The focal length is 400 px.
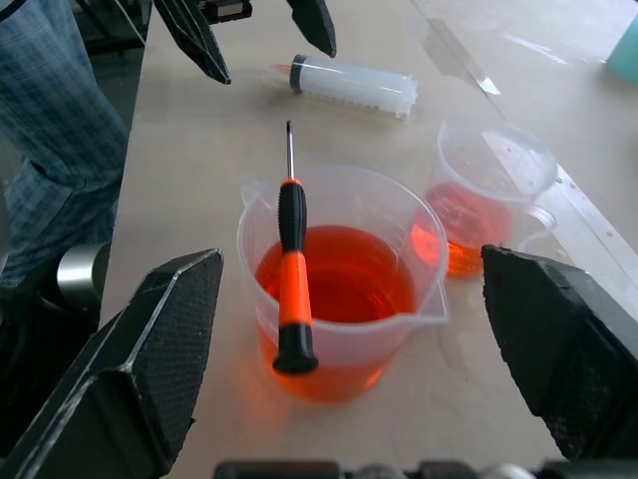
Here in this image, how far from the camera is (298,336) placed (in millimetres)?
130

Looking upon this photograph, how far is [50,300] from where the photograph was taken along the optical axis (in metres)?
0.33

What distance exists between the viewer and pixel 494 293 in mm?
94

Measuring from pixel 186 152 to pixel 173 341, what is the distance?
1.058ft

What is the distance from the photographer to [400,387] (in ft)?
0.76

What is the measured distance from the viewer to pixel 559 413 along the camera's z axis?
0.07 meters

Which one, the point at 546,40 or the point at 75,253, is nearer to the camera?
the point at 75,253

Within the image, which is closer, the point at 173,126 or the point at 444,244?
the point at 444,244

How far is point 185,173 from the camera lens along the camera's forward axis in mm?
347

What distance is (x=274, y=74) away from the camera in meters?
0.45

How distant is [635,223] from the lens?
0.32 meters

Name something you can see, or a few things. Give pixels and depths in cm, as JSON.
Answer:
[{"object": "syringe", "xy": [355, 81], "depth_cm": 38.4}]

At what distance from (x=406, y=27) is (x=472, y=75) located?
0.483 ft

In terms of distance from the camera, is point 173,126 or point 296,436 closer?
point 296,436

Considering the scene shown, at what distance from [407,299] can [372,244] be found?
0.128 feet

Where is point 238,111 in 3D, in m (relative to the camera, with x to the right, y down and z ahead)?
(-0.077, -0.133, 0.404)

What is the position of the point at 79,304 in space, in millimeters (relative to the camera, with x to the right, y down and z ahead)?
(-207, 57, 344)

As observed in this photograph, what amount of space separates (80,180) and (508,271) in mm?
621
